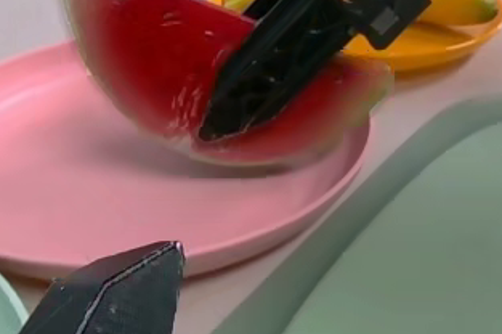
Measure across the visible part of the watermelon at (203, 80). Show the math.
Physical span ≈ 6.0 cm
Opposite edges: (178, 147), (230, 12)
Apparent span = √((230 - 178)² + (147 - 12)²) = 145 px
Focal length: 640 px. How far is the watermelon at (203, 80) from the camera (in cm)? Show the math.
Distance = focal length · physical span / apparent span = 640 · 6.0 / 145 = 26.5 cm
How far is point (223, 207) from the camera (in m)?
0.258
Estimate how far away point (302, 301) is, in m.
0.223
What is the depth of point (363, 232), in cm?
25.3
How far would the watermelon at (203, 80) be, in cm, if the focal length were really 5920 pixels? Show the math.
Distance = focal length · physical span / apparent span = 5920 · 6.0 / 145 = 245.0 cm
